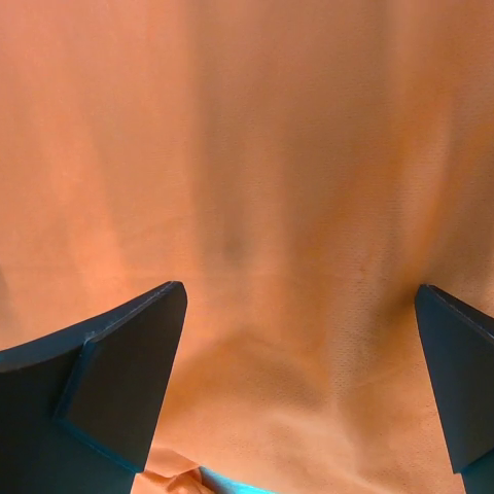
How far must the jaws travel forward to reach the level of the cloth at (305, 160)?
Estimated 3.2 cm.
Follow the gripper's pointing line: does it get within 2 cm of the cloth at (305, 160)?
nope
